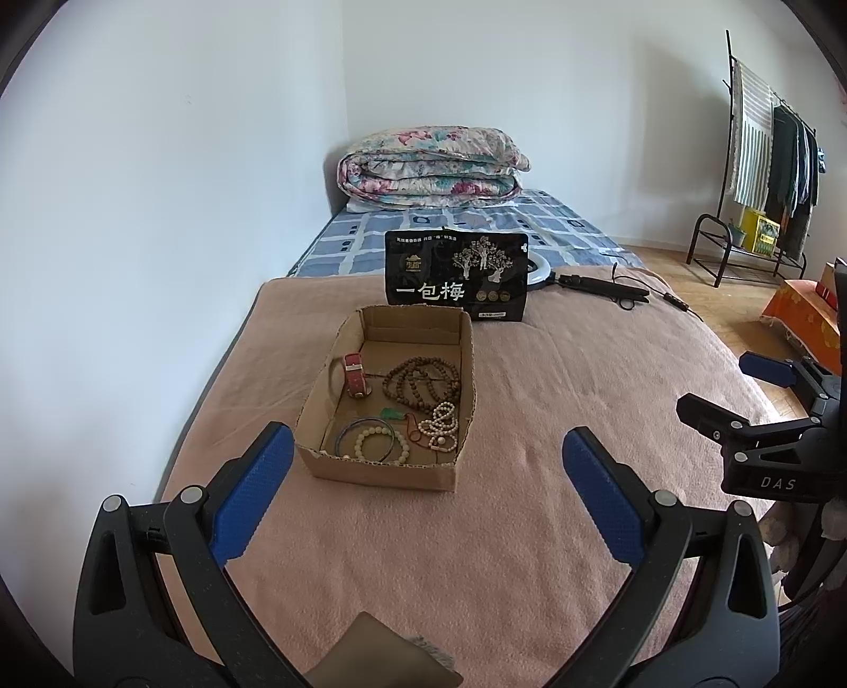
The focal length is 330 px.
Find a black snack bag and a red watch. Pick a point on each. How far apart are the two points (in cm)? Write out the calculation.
Black snack bag: pixel (475, 271), depth ≈ 52.5 cm
Red watch: pixel (357, 385), depth ≈ 38.3 cm
Difference across the image ≈ 23.2 cm
Depth difference = 52.5 − 38.3 = 14.2 cm
Total distance = √(difference across the image² + depth difference²) = √(23.2² + 14.2²) = 27.2 cm
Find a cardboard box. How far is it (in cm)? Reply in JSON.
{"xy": [386, 335], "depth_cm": 50.6}
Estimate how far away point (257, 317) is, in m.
0.58
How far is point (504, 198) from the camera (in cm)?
121.3
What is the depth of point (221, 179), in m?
0.46
